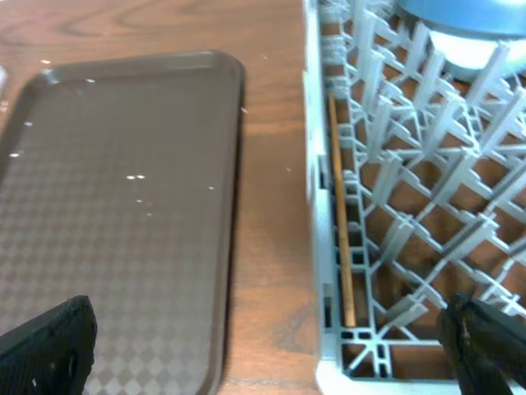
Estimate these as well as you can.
[INFO] the wooden stick near (344, 247) range from camera: 0.308 meters
